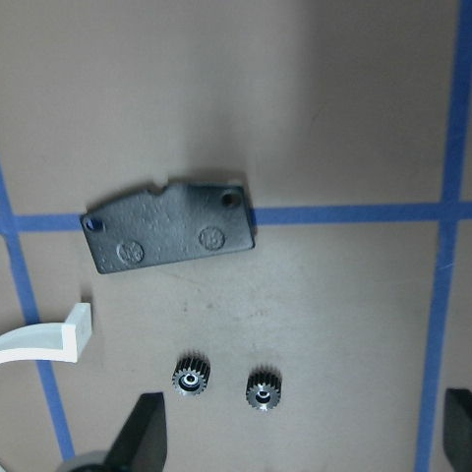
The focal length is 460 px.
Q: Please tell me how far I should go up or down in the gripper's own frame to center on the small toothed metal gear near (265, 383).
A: down by 4.4 cm
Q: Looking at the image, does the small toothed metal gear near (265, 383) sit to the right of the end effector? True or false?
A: false
